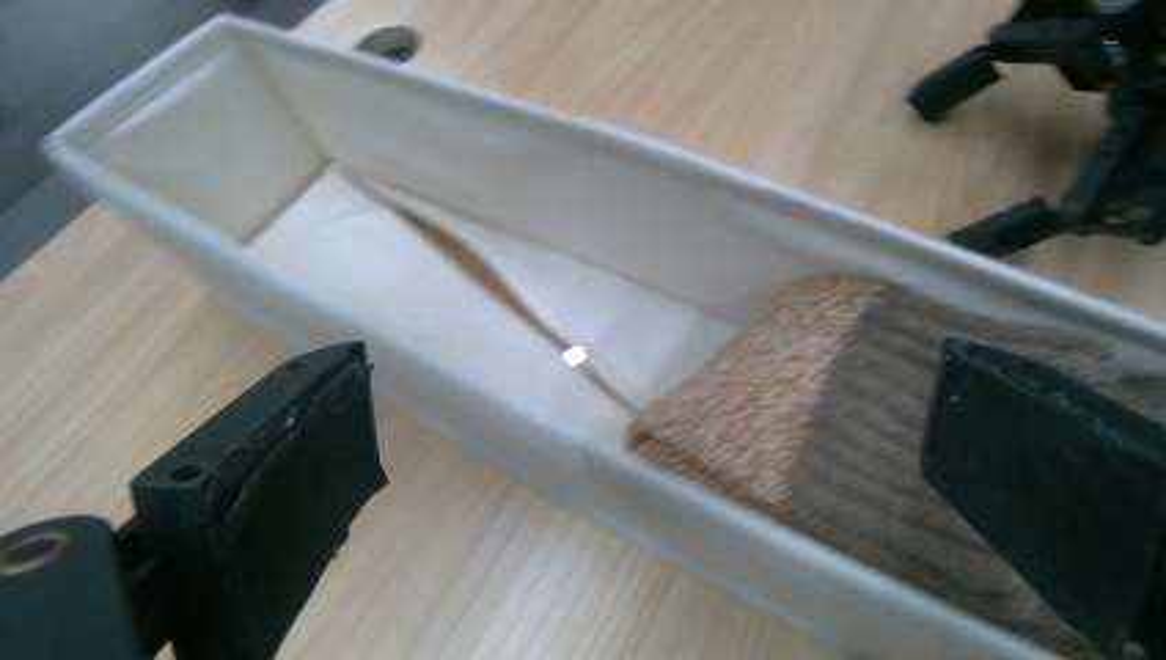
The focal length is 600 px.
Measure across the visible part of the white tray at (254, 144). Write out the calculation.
Actual span ≈ 14.5 cm
Edges: (526, 479), (648, 140)
Span in the image = √((648 - 526)² + (479 - 140)²) = 360 px
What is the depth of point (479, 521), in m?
0.254
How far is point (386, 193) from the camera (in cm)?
32.7
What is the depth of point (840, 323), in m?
0.198
